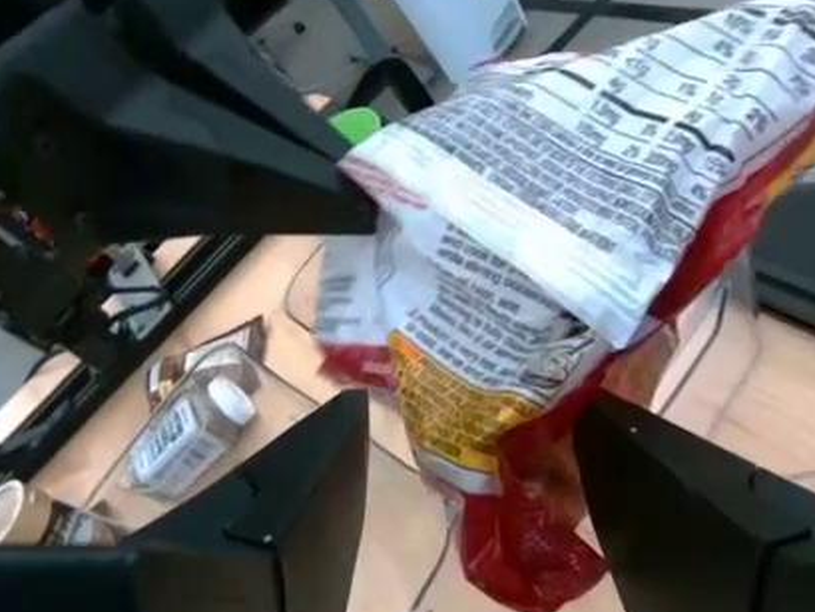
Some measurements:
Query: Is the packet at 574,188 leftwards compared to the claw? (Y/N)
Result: N
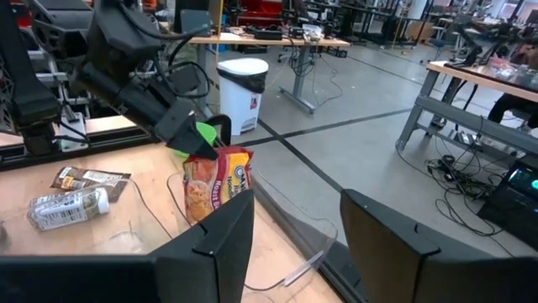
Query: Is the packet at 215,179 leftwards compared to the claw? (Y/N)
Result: Y
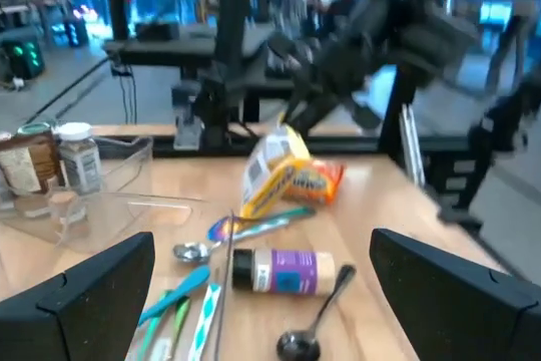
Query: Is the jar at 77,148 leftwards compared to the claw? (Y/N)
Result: Y
